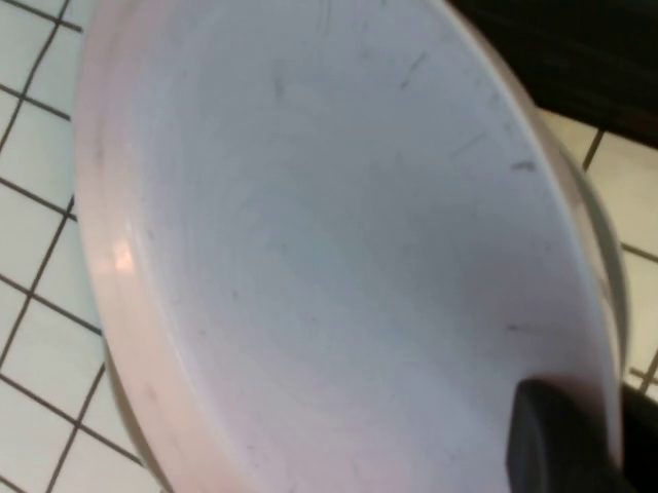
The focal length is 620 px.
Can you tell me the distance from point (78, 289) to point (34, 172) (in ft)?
0.205

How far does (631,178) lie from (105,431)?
0.246 metres

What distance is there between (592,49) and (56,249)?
246mm

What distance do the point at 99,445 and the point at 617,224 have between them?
0.783 feet

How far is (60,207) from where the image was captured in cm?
29.8

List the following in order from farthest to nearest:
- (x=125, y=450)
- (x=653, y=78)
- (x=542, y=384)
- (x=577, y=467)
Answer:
(x=125, y=450) > (x=653, y=78) > (x=542, y=384) > (x=577, y=467)

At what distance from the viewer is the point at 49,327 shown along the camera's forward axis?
11.61 inches

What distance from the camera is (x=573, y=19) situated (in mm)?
232

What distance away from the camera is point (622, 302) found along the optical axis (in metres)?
0.232

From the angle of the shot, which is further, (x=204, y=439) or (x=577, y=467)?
(x=204, y=439)

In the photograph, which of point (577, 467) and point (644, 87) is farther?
point (644, 87)

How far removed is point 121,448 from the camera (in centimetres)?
28.0

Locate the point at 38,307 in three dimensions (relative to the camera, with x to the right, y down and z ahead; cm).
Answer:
(-13.4, 2.6, 29.7)

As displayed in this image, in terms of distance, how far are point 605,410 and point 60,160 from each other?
0.269 m

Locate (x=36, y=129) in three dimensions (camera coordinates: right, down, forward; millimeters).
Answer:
(-138, -60, 304)

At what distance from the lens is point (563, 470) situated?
8.4 cm

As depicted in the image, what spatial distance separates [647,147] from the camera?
0.778 ft

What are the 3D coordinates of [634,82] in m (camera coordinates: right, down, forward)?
(0.113, -0.062, 0.226)

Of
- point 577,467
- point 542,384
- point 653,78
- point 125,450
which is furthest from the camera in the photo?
point 125,450

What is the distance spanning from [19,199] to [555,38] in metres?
0.250

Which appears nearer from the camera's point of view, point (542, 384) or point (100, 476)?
point (542, 384)

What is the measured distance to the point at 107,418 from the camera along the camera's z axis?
283 mm

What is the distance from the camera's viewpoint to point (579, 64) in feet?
0.764
